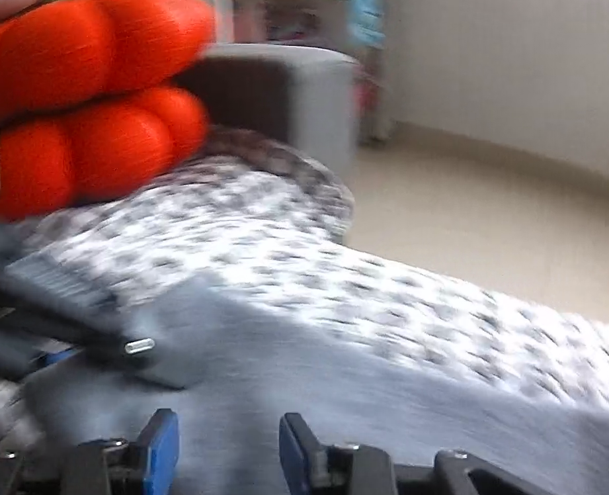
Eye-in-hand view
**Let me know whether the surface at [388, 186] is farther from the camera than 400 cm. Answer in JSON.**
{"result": false}

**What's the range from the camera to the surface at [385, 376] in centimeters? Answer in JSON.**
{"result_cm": 22.2}

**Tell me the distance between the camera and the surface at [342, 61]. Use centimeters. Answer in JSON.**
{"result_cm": 67.1}

